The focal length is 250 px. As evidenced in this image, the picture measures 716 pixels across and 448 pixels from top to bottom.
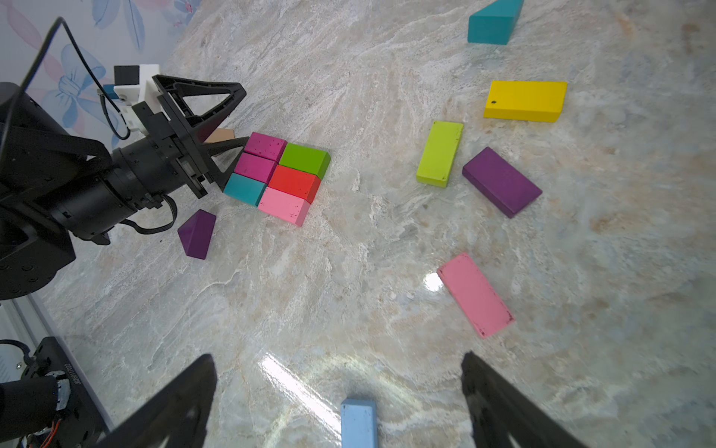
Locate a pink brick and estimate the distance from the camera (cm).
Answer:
(476, 294), 20.6 cm

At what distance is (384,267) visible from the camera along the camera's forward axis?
0.25 m

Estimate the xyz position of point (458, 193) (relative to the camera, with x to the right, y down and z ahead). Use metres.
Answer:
(0.115, -0.028, 0.248)

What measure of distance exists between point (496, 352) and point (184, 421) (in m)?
0.22

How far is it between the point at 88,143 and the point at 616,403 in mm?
462

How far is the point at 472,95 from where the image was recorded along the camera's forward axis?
27.1 centimetres

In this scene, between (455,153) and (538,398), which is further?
(455,153)

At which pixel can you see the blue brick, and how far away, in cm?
(358, 422), 20.9 cm

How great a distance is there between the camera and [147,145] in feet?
0.83

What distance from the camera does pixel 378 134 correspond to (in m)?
0.30

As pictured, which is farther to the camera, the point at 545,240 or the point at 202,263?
the point at 202,263

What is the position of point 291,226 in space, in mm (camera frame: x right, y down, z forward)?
(-62, 3, 302)

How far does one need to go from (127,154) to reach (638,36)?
1.623 feet

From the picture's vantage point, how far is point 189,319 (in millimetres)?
316

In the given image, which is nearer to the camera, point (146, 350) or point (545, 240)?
point (545, 240)

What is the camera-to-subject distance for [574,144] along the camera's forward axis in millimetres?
225

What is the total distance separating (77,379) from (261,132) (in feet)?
1.35

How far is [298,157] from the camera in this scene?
309 mm

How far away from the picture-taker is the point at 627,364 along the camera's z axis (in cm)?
17.7
